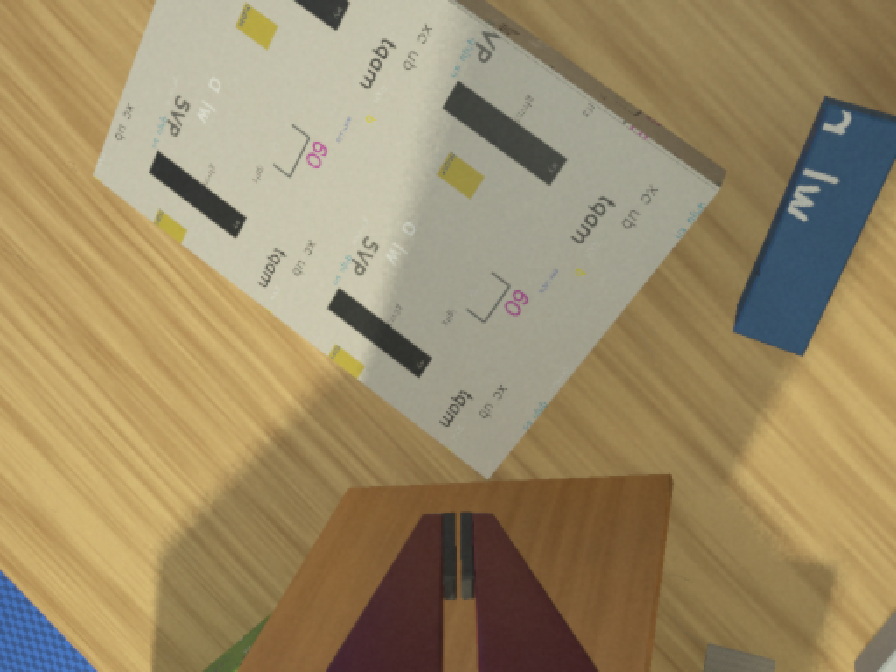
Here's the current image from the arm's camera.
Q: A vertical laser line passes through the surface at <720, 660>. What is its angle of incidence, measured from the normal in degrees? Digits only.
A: 90
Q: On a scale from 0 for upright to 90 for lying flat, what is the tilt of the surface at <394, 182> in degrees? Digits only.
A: 90
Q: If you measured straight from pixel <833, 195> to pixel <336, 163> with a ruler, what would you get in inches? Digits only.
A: 6.2
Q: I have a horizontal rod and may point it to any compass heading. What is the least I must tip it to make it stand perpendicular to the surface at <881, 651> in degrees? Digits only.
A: 1
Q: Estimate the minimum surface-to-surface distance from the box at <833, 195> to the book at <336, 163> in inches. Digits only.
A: 0.8
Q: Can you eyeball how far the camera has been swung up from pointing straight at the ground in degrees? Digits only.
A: 29
